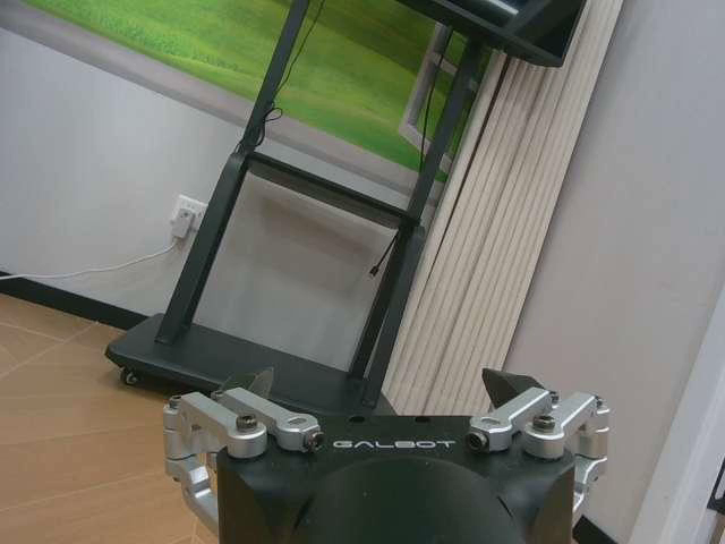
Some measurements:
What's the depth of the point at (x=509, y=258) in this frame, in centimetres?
140.9 cm
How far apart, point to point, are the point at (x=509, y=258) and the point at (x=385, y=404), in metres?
0.603 m
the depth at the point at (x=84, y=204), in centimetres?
126.8 cm
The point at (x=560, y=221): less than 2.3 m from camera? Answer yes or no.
Yes
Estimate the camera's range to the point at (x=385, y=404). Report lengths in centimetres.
122.2 cm
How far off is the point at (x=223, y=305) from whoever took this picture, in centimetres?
137.8 cm
